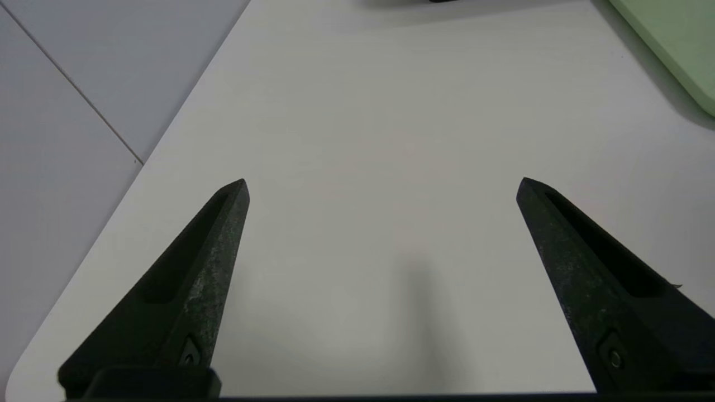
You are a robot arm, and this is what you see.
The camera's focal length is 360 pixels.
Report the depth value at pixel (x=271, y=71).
0.387 m

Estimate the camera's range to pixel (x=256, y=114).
0.343 m

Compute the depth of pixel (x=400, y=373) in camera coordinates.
0.179 m

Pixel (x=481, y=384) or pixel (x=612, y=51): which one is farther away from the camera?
Pixel (x=612, y=51)

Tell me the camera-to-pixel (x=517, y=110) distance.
0.281 m

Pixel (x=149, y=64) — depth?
0.336 m

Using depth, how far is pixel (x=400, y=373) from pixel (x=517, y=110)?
0.214 m

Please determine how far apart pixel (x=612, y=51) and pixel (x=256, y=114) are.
0.319 m

